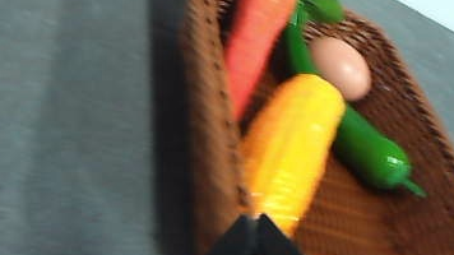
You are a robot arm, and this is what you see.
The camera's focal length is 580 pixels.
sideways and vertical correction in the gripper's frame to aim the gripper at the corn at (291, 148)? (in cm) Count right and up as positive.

(+1.8, -5.8)

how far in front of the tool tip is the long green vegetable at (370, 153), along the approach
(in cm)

22.9

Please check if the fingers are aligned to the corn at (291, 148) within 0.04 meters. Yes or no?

no

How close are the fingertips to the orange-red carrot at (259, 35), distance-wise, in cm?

25.6

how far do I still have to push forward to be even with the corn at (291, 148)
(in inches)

6.2

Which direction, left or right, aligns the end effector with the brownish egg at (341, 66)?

right

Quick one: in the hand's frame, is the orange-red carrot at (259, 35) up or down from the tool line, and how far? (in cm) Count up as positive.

-2.5

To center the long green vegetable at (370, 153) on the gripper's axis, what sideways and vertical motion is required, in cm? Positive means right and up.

(+7.3, -9.7)

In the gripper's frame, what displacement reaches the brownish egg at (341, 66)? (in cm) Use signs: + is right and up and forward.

(+6.4, -6.4, +30.7)

